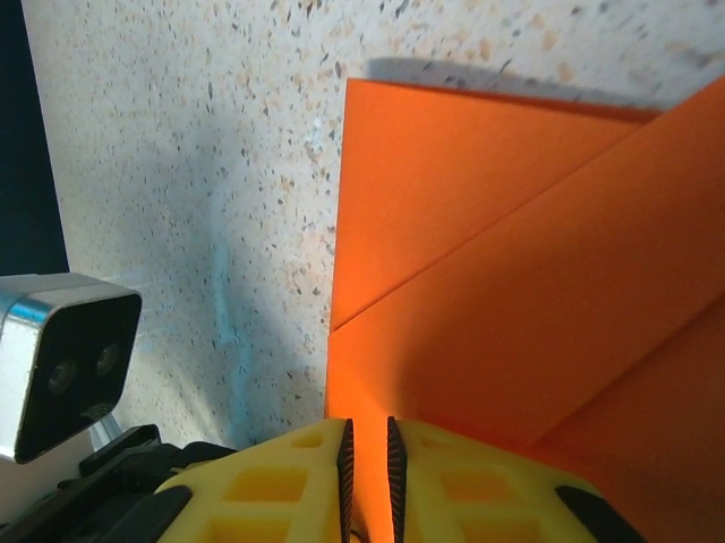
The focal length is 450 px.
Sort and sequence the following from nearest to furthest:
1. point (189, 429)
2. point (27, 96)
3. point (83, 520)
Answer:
point (83, 520), point (189, 429), point (27, 96)

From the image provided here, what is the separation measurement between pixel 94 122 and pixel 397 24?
27.4 cm

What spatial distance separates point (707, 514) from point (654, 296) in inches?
1.24

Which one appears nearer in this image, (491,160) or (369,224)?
(491,160)

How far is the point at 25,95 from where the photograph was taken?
47.4 centimetres

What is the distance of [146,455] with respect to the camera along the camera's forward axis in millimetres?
149

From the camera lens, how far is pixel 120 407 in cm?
41.2

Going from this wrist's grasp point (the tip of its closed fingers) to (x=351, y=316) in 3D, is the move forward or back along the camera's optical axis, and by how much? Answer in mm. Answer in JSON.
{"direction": "forward", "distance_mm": 20}

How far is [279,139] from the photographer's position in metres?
0.13

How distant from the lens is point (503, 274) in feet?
0.26

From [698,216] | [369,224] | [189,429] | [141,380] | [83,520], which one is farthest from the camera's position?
[141,380]

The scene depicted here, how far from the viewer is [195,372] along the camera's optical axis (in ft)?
0.73

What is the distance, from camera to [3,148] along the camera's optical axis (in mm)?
476

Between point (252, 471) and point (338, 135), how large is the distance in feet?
0.25

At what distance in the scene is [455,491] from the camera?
69mm

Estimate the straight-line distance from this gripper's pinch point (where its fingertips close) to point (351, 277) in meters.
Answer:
0.04

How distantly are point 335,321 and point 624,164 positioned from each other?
0.08m

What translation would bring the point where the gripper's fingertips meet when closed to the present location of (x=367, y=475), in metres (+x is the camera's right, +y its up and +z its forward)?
(0.000, -0.021, 0.031)

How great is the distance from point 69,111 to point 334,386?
1.125ft

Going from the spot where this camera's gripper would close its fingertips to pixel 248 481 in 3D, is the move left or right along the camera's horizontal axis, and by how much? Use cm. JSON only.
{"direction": "left", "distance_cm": 2.0}

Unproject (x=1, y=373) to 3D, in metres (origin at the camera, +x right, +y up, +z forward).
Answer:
(-0.087, -0.023, 0.105)

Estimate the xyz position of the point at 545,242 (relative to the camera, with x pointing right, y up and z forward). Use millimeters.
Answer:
(29, 5, 71)

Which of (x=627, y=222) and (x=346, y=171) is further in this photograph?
(x=346, y=171)

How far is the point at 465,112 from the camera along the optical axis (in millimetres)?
78

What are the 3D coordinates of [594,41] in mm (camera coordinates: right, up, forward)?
(33, 34, 63)

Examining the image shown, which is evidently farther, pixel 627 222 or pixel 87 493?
pixel 87 493

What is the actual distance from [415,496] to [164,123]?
190 millimetres
